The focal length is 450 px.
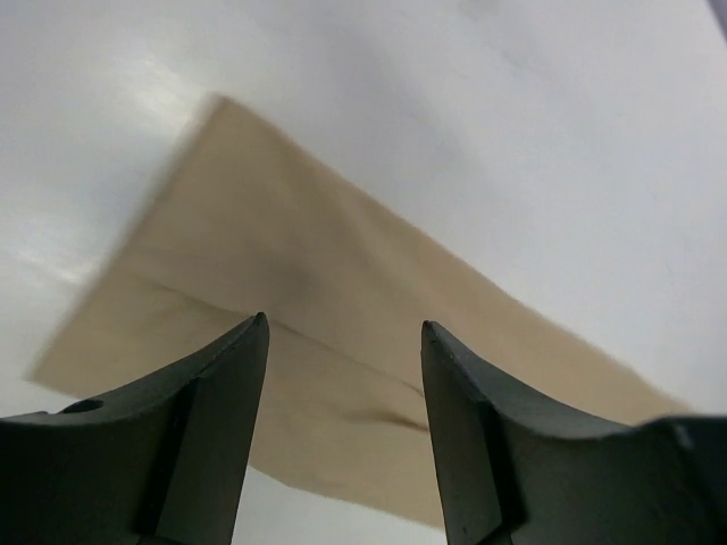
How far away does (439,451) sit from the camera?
0.118 m

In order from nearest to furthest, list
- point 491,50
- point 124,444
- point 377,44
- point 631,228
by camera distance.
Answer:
point 124,444 < point 377,44 < point 491,50 < point 631,228

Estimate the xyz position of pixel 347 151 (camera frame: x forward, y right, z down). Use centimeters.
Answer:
(29.0, -1.0, -8.1)

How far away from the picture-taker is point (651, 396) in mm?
480

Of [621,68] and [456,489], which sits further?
[621,68]

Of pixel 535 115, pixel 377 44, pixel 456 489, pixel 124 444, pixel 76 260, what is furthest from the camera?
pixel 535 115

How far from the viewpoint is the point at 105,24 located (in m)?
0.229

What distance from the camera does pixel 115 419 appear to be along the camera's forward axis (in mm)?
64

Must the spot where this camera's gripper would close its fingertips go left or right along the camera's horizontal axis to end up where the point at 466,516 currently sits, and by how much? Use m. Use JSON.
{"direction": "right", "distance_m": 0.026}

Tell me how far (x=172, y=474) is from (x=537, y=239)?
1.148 ft

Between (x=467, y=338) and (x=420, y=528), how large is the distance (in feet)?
0.613

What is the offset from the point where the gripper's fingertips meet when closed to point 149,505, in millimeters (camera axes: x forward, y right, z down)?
(-79, -28, 19)

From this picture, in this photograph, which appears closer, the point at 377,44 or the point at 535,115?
the point at 377,44

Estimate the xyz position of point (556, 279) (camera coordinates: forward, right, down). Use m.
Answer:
(0.388, 0.170, 0.004)

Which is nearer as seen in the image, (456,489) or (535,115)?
(456,489)

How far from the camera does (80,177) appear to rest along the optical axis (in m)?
0.241

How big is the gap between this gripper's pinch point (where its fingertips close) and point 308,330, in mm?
158

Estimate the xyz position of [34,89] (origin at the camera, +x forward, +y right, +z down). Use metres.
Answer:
(0.225, -0.167, -0.095)

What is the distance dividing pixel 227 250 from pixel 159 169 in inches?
2.34

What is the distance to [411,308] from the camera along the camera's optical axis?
0.332 m

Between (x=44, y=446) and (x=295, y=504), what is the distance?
1.117ft

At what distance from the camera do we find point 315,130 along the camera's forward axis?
27.9cm

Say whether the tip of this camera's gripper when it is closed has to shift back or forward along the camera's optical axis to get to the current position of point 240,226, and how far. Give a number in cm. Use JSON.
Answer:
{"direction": "forward", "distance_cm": 12.1}

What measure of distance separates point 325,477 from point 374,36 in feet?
1.038

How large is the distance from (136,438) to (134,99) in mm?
233

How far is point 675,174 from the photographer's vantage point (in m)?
0.413

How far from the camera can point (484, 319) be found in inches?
14.25
